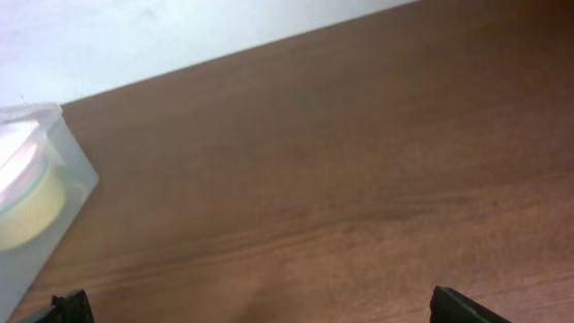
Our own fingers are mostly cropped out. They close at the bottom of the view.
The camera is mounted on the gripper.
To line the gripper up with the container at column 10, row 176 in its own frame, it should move 20.3 centimetres left and 3.7 centimetres down.
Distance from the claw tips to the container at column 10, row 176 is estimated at 27.5 centimetres.
